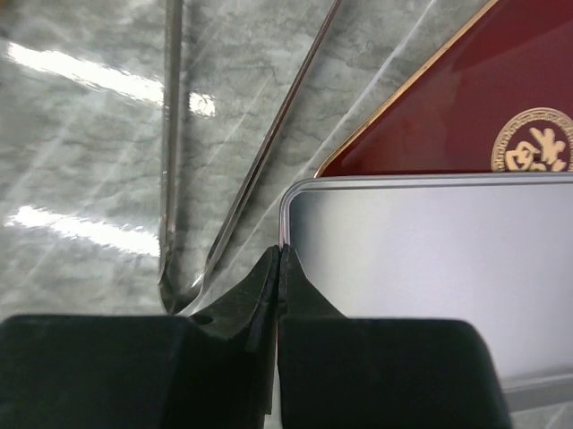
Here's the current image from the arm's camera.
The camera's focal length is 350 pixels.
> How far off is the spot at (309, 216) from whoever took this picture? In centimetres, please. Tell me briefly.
The camera sees the spot at (309, 216) at a depth of 18 centimetres.
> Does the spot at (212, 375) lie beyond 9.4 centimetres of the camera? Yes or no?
No.
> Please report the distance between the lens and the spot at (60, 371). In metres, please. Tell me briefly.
The camera sees the spot at (60, 371) at a depth of 0.03 metres.
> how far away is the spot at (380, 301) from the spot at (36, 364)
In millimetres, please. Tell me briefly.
Measured in 3D, the distance from the spot at (36, 364) to the spot at (380, 301) is 176 millimetres.
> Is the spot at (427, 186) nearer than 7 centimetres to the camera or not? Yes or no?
No.
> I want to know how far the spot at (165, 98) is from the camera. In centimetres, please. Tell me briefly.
Relative to the camera, the spot at (165, 98) sits at a depth of 17 centimetres.
